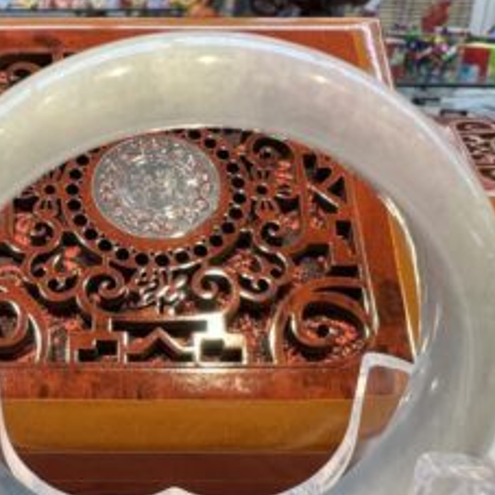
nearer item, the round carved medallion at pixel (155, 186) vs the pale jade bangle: The pale jade bangle
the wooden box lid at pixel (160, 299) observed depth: 226 mm
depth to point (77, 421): 212 mm
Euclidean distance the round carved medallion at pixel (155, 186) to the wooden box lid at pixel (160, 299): 22 mm
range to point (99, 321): 223 mm
